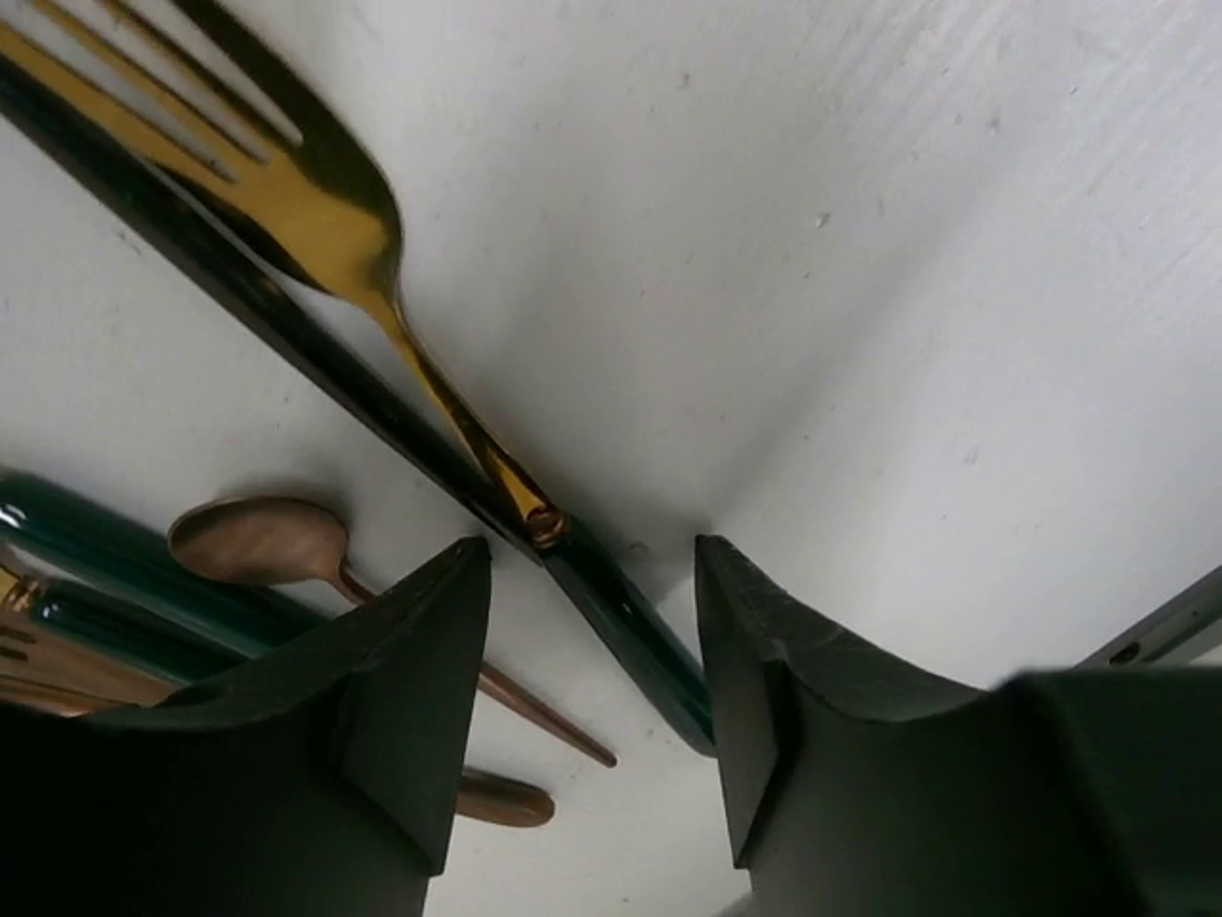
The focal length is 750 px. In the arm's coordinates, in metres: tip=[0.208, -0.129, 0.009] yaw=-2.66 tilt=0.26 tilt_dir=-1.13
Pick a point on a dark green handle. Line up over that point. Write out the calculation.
Dark green handle: at (642, 639)
Spot straight below the gripper: (587, 550)
Offset right in the picture ≈ 0.011 m
Offset up in the picture ≈ -0.020 m
Picture right, in the arm's axes = (cos(yaw), sin(yaw)) = (cos(-2.66), sin(-2.66)) = (-0.886, -0.463)
Picture up, in the arm's axes = (-sin(yaw), cos(yaw)) = (0.463, -0.886)
Move = offset right × picture right + offset up × picture up = 0.011 × (-0.886, -0.463) + (-0.020) × (0.463, -0.886) = (-0.019, 0.013) m
Goal = tip + move = (0.208, -0.129) + (-0.019, 0.013) = (0.189, -0.116) m
Length of the move = √((-0.019)² + 0.013²) = 0.023 m
Lined up before the move (within 0.02 m)? 0.023 ≥ 0.02, so no
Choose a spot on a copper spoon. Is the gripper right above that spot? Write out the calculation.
Copper spoon: at (256, 539)
Spot straight below the gripper: (587, 550)
Offset right in the picture ≈ -0.059 m
Offset up in the picture ≈ 0.013 m
Picture right, in the arm's axes = (cos(yaw), sin(yaw)) = (cos(-2.66), sin(-2.66)) = (-0.886, -0.463)
Picture up, in the arm's axes = (-sin(yaw), cos(yaw)) = (0.463, -0.886)
Move = offset right × picture right + offset up × picture up = -0.059 × (-0.886, -0.463) + 0.013 × (0.463, -0.886) = (0.058, 0.016) m
Goal = tip + move = (0.208, -0.129) + (0.058, 0.016) = (0.266, -0.113) m
Length of the move = √(0.058² + 0.016²) = 0.060 m
Lined up (within 0.02 m)? 0.060 ≥ 0.02, so no
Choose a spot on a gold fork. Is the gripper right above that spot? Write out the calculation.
Gold fork: at (308, 190)
Spot straight below the gripper: (587, 550)
Offset right in the picture ≈ -0.036 m
Offset up in the picture ≈ 0.072 m
Picture right, in the arm's axes = (cos(yaw), sin(yaw)) = (cos(-2.66), sin(-2.66)) = (-0.886, -0.463)
Picture up, in the arm's axes = (-sin(yaw), cos(yaw)) = (0.463, -0.886)
Move = offset right × picture right + offset up × picture up = -0.036 × (-0.886, -0.463) + 0.072 × (0.463, -0.886) = (0.065, -0.047) m
Goal = tip + move = (0.208, -0.129) + (0.065, -0.047) = (0.273, -0.176) m
Length of the move = √(0.065² + (-0.047)²) = 0.080 m
Lined up (within 0.02 m)? 0.080 ≥ 0.02, so no
